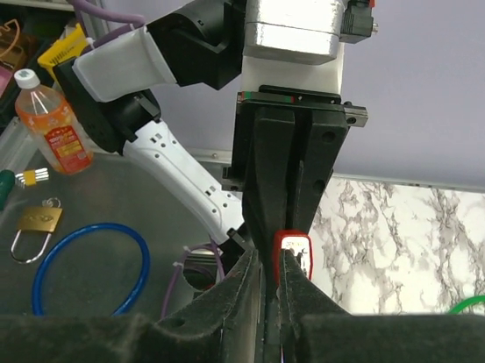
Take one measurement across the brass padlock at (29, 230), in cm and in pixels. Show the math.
Actual span ~ 6.2 cm
Edges: (18, 225), (49, 239)
Apparent span = sqrt((49 - 18)**2 + (239 - 225)**2) = 34 px
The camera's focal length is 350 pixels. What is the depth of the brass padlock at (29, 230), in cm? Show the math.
Depth = focal length * actual span / apparent span = 350 * 6.2 / 34 = 63.8 cm
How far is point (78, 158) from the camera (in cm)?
67.5
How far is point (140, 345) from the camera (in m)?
0.035
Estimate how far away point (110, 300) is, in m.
0.563
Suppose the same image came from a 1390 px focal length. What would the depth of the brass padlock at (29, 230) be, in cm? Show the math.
Depth = focal length * actual span / apparent span = 1390 * 6.2 / 34 = 253.5 cm
